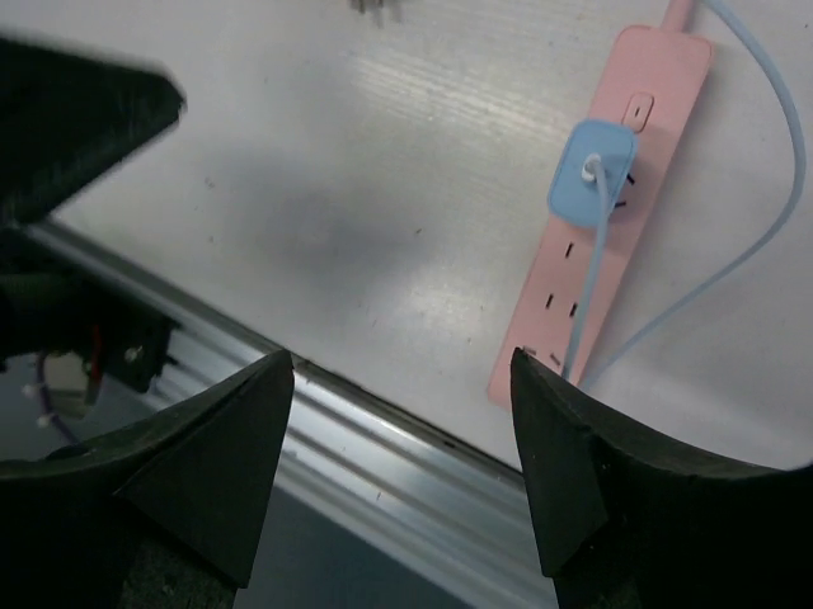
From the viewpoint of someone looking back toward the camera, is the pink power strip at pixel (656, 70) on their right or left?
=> Left.
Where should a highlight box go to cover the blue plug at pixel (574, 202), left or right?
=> Right.
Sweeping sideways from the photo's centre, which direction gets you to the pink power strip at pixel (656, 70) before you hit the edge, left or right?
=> Right.
